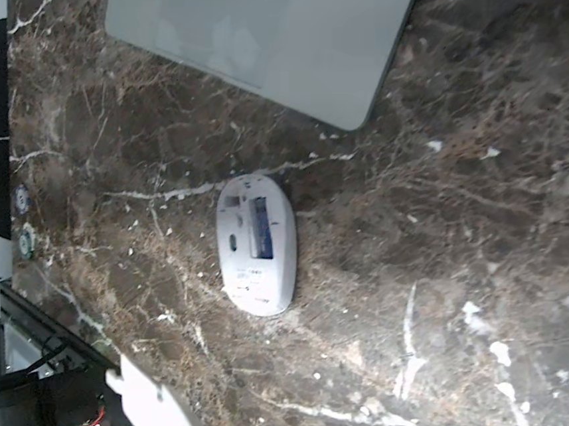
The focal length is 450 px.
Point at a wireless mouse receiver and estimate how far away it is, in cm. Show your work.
Location: (254, 210)
Endpoints: (218, 248), (295, 242)
Size in pixels = √((295 - 218)² + (248 - 242)²) = 77 px
Actual size ≈ 5.9 cm
Distance from the camera = focal length × actual size / size in pixels = 450 × 5.9 / 77 = 34.5 cm
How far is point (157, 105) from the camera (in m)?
0.418
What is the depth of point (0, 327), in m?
0.750
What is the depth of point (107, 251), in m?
0.502
